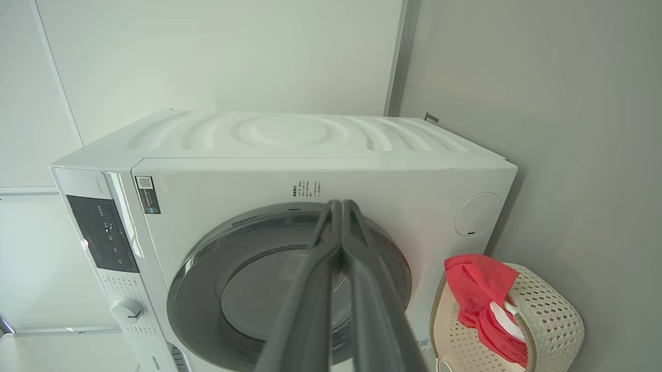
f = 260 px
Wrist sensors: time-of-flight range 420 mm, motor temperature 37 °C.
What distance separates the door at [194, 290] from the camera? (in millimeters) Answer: 427 mm.
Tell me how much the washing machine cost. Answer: I can't tell the washing machine's price from a photo.
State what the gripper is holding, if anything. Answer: The gripper doesn't appear to be holding anything, as its fingertips are closed together.
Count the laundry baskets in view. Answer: One laundry basket.
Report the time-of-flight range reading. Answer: 420 mm
